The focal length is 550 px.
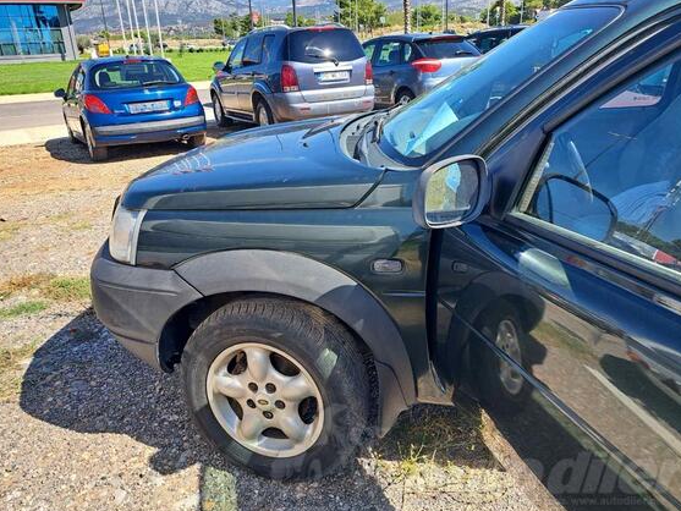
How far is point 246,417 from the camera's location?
2.23m

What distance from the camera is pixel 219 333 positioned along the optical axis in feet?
6.80

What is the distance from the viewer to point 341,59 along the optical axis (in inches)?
358

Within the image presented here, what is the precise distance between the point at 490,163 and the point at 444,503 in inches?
52.6

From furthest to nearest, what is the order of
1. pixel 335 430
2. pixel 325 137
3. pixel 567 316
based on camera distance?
pixel 325 137 > pixel 335 430 > pixel 567 316

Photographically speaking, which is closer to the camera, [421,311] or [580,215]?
[580,215]

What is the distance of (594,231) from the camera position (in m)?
1.49

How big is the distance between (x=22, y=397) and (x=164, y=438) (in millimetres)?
961

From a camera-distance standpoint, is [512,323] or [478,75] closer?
[512,323]

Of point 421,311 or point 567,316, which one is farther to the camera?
point 421,311

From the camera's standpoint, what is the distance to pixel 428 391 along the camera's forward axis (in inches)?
79.1

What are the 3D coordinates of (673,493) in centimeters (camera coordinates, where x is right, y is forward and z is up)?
(72, 120, -52)

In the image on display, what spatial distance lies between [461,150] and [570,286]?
59 cm

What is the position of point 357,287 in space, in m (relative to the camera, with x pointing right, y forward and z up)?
(0.06, 1.90, -0.11)

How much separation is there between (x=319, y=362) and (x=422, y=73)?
9.36m

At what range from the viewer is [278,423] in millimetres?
2191

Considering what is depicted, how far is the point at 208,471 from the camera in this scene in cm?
237

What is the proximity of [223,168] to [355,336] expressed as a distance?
883 millimetres

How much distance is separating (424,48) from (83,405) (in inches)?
376

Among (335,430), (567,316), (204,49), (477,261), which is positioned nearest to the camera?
(567,316)

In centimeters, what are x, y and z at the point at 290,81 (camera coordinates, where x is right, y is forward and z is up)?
(-81, 878, 280)

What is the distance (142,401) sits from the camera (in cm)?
285

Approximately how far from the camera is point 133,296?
7.24 feet
